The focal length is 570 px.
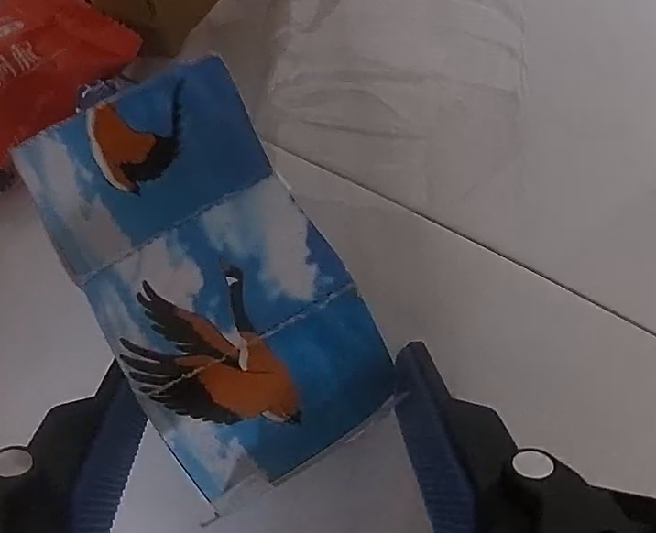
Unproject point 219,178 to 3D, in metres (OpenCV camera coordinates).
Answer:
(-0.023, -0.019, 0.121)

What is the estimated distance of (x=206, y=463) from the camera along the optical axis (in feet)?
0.360

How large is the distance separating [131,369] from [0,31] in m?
0.116

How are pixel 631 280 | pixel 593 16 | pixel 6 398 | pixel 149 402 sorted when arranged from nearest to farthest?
pixel 149 402, pixel 6 398, pixel 631 280, pixel 593 16

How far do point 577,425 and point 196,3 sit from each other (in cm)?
16.8

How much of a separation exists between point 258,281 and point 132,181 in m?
0.034

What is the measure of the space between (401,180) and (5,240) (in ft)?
0.406

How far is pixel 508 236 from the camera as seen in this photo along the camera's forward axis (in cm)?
16.7

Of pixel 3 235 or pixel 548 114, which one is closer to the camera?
pixel 3 235

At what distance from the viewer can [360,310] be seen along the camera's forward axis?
0.124 m

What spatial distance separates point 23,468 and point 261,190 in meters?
0.076

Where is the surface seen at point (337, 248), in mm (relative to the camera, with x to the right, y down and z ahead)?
(3, -5, 162)

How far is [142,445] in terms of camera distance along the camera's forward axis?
0.142m

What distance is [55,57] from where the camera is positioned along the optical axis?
145 millimetres

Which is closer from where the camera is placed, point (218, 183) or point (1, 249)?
point (218, 183)

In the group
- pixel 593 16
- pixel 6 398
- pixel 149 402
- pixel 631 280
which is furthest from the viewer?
pixel 593 16

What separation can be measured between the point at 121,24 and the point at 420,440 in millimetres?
142

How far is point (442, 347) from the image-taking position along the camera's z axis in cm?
15.6

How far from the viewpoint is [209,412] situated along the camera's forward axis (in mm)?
111

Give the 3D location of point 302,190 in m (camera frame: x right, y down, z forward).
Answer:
(-0.007, -0.023, 0.167)

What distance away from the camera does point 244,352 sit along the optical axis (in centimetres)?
11.5

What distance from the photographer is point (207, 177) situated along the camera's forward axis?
0.394 feet

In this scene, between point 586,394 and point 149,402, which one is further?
point 586,394
